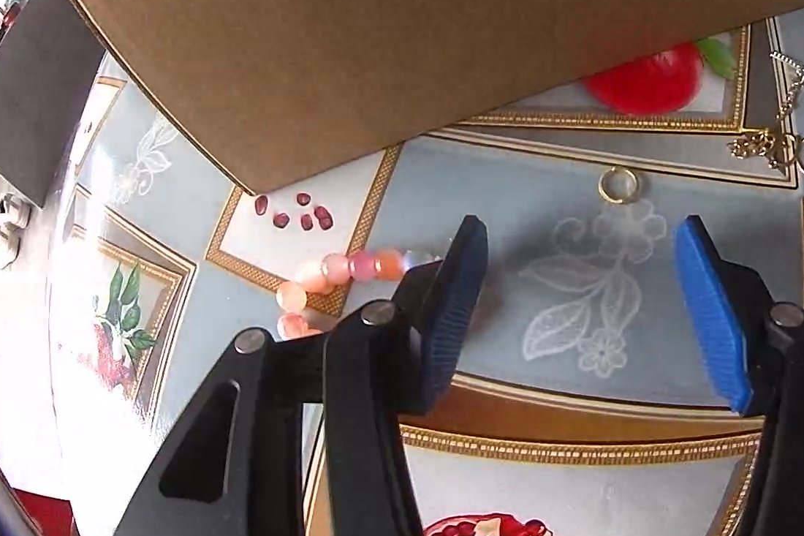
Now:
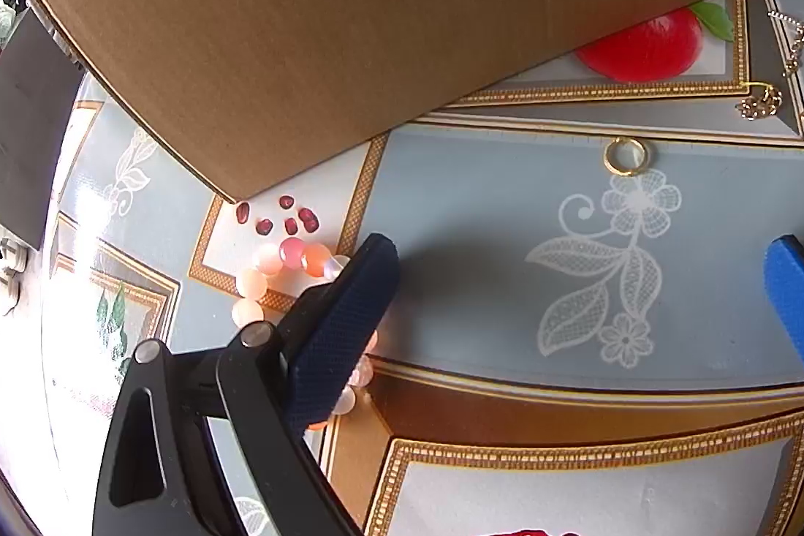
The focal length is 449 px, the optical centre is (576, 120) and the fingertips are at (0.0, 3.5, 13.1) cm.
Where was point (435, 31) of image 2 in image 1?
[454, 58]
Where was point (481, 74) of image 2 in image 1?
[492, 97]
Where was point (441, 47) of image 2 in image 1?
[457, 72]
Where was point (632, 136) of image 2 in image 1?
[627, 166]
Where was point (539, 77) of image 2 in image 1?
[546, 102]
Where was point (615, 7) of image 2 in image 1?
[623, 41]
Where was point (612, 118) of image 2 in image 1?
[610, 147]
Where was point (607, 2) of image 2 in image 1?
[616, 38]
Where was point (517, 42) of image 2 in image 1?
[528, 69]
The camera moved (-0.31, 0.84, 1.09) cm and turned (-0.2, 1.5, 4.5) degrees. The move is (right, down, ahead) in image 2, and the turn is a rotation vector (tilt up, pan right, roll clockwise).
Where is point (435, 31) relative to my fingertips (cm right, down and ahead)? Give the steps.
Match in image 1: (454, 58)
Lens distortion: too large to triangulate
Depth by eye ~ 11.5 cm
Right of the camera ~ -3.8 cm
Down from the camera ~ -2.4 cm
Offset = (right, down, depth) - fingertips = (-3.8, -2.4, 11.5) - (0.0, 3.5, 13.1) = (-3.8, -5.9, -1.6) cm
If I closed now, would that point be between the fingertips? no
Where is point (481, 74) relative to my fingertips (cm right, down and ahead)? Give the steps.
Match in image 1: (492, 97)
Lens distortion: small
Corrected for the turn = (492, 97) rotated by (0.2, -1.5, -4.5) degrees = (478, 102)
Disparity in y = 102 - 74 = 28 px
Pixels from centre = 102 - 120 = -18 px
Depth = (focal length * move down - pixels from centre * move ahead) / disparity = (449 * 0.84 - (-18) * 1.09) / 28 = (377.16 - (-19.62)) / 28 = 396.78 / 28 = 14.2 cm
Right of the camera = (x - centre x) * depth / focal length = (481 - 576) * 14.2 / 449 = -3.0 cm
Down from the camera = (y - centre y) * depth / focal length = (74 - 120) * 14.2 / 449 = -1.5 cm
Offset = (right, down, depth) - fingertips = (-3.0, -1.5, 14.2) - (0.0, 3.5, 13.1) = (-3.0, -5.0, 1.1) cm
If I closed now, would that point be between the fingertips? no
